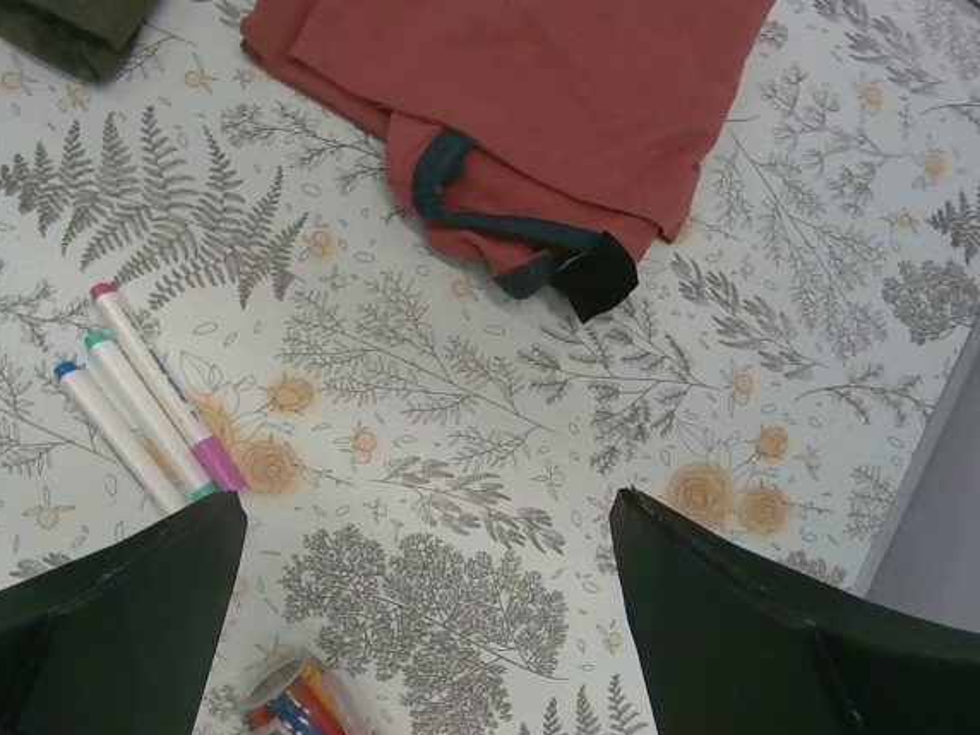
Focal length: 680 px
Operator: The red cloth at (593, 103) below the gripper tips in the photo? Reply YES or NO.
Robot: NO.
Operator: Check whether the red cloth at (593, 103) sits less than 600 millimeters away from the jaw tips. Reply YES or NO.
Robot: YES.
